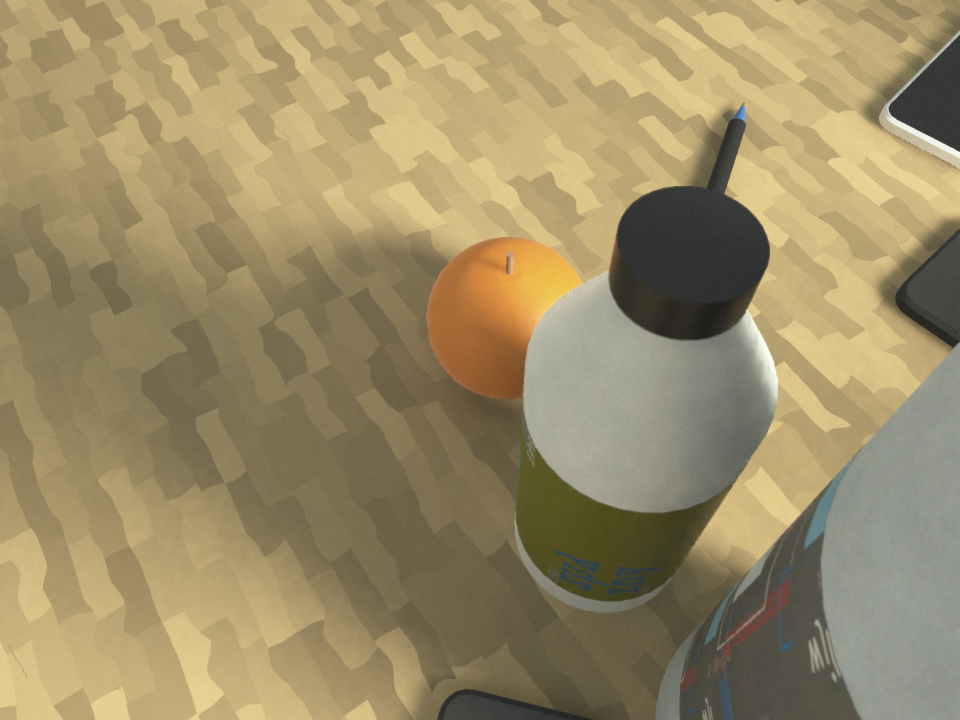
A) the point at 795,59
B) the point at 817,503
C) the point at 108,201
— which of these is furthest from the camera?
the point at 795,59

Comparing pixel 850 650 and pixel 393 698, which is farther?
pixel 393 698

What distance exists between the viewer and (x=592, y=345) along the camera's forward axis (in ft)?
0.580

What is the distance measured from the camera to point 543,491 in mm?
219

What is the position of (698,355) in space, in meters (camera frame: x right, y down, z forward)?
(0.046, -0.001, 0.166)

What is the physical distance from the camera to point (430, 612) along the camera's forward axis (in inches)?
11.03

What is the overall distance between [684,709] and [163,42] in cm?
42.9

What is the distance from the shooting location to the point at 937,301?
0.338 metres

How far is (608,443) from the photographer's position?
18.1cm

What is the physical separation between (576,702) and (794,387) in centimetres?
15.4

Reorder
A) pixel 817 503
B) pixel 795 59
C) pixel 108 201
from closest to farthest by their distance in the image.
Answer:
pixel 817 503, pixel 108 201, pixel 795 59

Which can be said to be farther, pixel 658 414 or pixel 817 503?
pixel 658 414

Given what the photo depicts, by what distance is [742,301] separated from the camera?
0.153 metres

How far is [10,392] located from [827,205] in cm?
37.4

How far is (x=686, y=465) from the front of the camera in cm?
18.0

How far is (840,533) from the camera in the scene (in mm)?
125

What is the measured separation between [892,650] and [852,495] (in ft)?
0.084

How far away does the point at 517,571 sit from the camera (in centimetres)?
28.7

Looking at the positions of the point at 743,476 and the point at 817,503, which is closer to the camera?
the point at 817,503

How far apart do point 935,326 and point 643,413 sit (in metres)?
0.225

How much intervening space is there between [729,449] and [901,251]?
23.7 centimetres

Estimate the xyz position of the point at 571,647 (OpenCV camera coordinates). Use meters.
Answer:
(0.032, 0.099, 0.273)

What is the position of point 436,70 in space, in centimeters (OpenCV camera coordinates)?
(-2.4, -15.8, 43.3)
